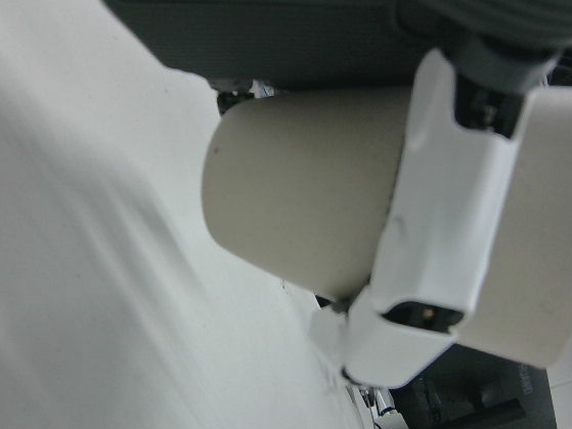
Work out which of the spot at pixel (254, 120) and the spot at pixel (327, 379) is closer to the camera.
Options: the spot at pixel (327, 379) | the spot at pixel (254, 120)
the spot at pixel (254, 120)
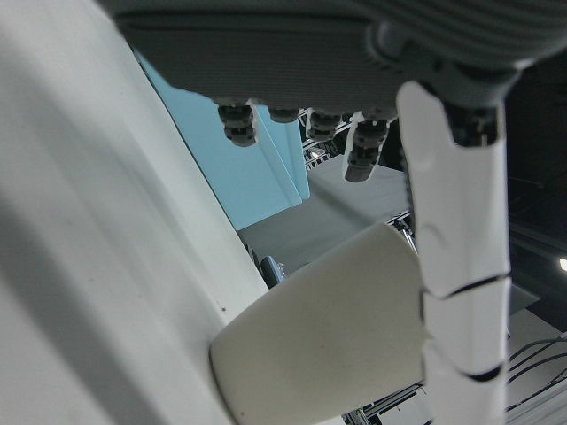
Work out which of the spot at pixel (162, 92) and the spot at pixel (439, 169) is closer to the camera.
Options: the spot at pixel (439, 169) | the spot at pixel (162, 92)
the spot at pixel (439, 169)
